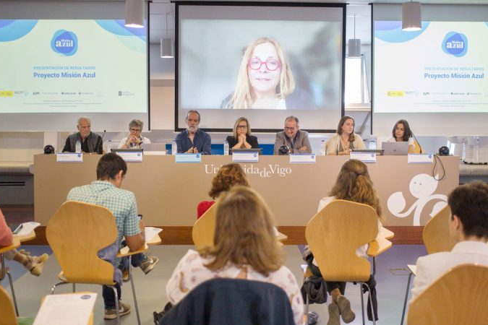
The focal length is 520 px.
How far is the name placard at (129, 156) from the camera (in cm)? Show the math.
Edge pixels: (116, 153), (142, 153)
Physical size ≈ 28.1 cm
Apparent size = 142 - 116 = 26 px
Distance from the camera = focal length * physical size / apparent size = 520 * 28.1 / 26 = 562.0 cm
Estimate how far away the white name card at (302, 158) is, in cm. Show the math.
Edge pixels: (289, 158), (316, 158)
Physical size ≈ 28.2 cm
Apparent size = 316 - 289 = 27 px
Distance from the camera = focal length * physical size / apparent size = 520 * 28.2 / 27 = 543.1 cm
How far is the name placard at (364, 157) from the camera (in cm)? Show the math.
Edge pixels: (350, 157), (376, 157)
Physical size ≈ 27.8 cm
Apparent size = 376 - 350 = 26 px
Distance from the camera = focal length * physical size / apparent size = 520 * 27.8 / 26 = 556.0 cm
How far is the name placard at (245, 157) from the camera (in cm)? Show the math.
Edge pixels: (231, 156), (259, 156)
Physical size ≈ 28.8 cm
Apparent size = 259 - 231 = 28 px
Distance from the camera = focal length * physical size / apparent size = 520 * 28.8 / 28 = 534.9 cm
